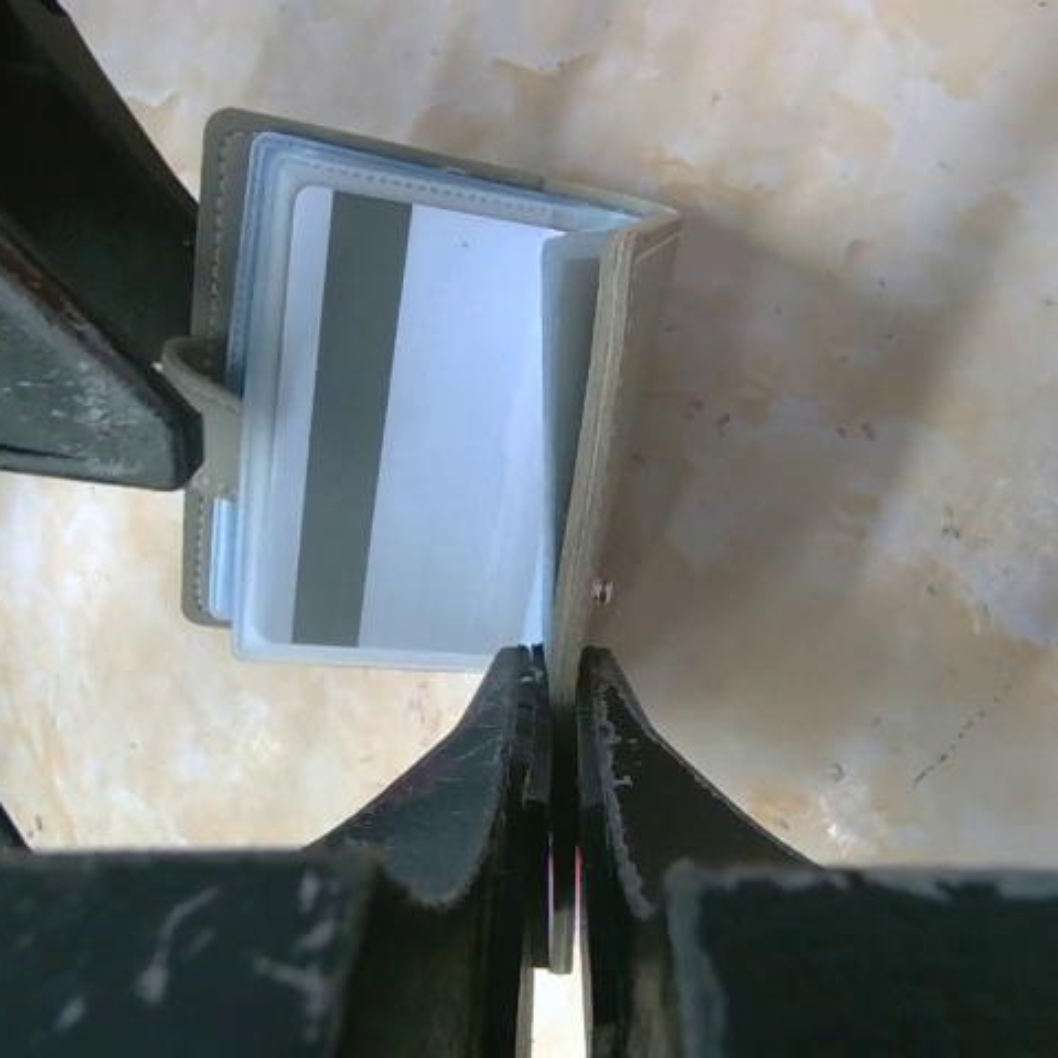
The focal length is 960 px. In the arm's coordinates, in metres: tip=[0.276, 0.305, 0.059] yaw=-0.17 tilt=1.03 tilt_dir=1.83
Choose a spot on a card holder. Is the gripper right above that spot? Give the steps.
Card holder: pixel (411, 358)
Spot straight below the gripper: (696, 647)
Offset right in the image ≈ -0.023 m
Offset up in the image ≈ 0.049 m
Image right, in the arm's axes = (cos(yaw), sin(yaw)) = (cos(-0.17), sin(-0.17)) = (0.986, -0.169)
Image up, in the arm's axes = (-sin(yaw), cos(yaw)) = (0.169, 0.986)
Move = offset right * image right + offset up * image up = -0.023 * (0.986, -0.169) + 0.049 * (0.169, 0.986) = (-0.014, 0.052) m
Target = tip + move = (0.276, 0.305) + (-0.014, 0.052) = (0.262, 0.357) m
Distance to move = sqrt((-0.014)^2 + 0.052^2) = 0.054 m
Lined up (within 0.02 m)? 0.054 >= 0.02, so no
